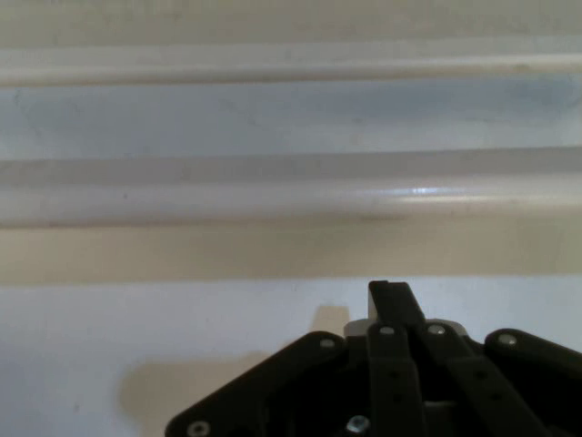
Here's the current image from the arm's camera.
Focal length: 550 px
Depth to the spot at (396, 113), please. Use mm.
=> 299 mm.
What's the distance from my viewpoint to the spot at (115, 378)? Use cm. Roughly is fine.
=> 27 cm.
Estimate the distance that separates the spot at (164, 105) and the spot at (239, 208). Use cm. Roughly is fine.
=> 16 cm.
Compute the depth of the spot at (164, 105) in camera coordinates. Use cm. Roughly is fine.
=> 30 cm.
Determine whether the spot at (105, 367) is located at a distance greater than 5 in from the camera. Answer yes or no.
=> Yes.
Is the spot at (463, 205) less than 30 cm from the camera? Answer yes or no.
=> Yes.
